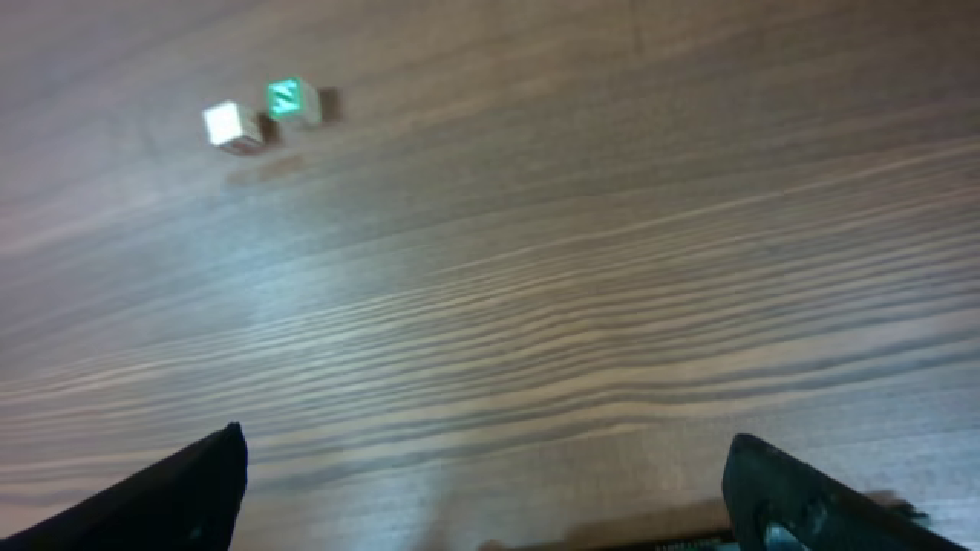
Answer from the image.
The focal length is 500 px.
**Would cropping away the left half of this picture keep the plain whitish cube at pixel x=230, y=117 in view?**
no

**Is the green-faced cube at pixel x=294, y=97 closest to the right or left edge of the photo?**
left

